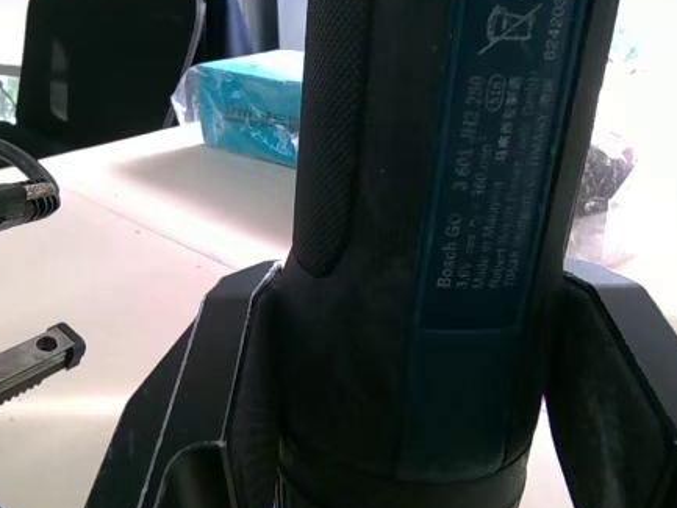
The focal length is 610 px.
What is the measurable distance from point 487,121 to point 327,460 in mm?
47

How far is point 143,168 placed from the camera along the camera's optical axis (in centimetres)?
58.3

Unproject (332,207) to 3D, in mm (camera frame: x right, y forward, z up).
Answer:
(-1, 70, 5)

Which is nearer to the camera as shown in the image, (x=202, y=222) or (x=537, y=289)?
(x=537, y=289)

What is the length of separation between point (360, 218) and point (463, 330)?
0.018 metres

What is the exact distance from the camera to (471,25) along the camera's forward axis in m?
0.060

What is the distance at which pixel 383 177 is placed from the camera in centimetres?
6.5

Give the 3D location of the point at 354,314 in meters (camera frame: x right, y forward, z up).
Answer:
(0.002, 0.072, -0.007)

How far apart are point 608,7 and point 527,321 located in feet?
0.116

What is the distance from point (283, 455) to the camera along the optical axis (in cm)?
8.5

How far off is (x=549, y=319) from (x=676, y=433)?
0.068ft

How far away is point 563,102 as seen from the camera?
0.064 meters

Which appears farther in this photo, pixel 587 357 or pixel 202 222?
pixel 202 222

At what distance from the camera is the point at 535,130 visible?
6.4cm

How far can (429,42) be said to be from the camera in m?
0.061

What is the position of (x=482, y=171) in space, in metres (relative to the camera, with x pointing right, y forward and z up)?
(0.015, 0.064, 0.009)

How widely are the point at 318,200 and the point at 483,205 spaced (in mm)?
19

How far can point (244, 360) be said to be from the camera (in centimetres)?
6.9

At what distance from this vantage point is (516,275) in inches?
2.75

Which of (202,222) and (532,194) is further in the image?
(202,222)
